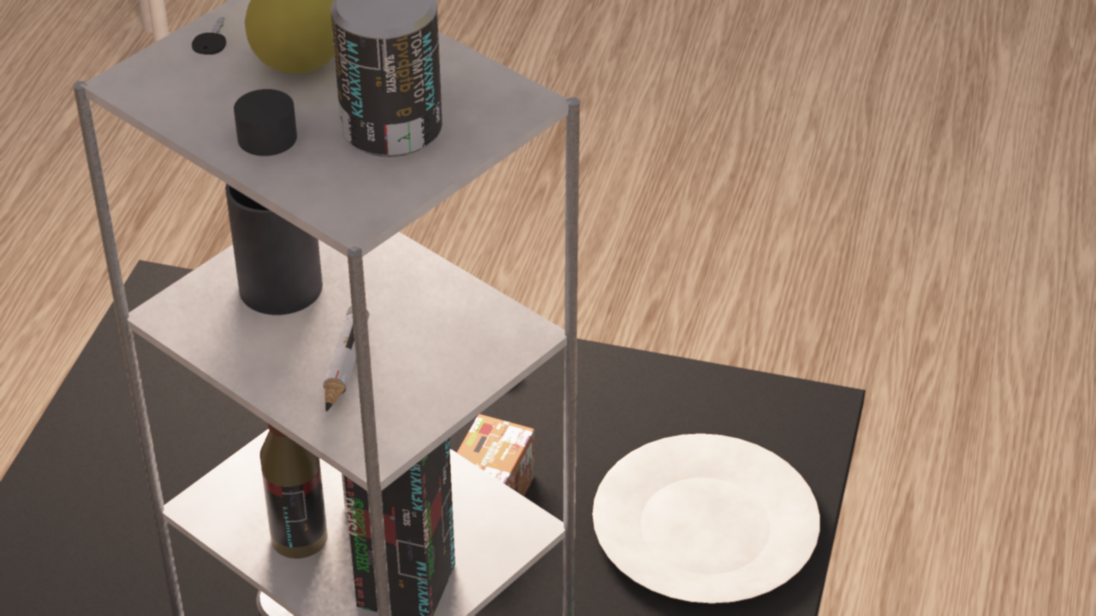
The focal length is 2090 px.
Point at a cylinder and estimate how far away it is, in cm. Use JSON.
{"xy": [265, 122], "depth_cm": 148.6}
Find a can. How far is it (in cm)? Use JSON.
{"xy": [388, 74], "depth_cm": 144.8}
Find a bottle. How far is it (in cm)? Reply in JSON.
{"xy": [293, 496], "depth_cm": 178.6}
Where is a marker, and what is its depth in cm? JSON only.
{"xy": [341, 362], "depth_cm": 165.7}
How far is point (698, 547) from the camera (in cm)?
216.7
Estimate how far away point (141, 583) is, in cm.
213.6
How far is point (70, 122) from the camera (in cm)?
392.1
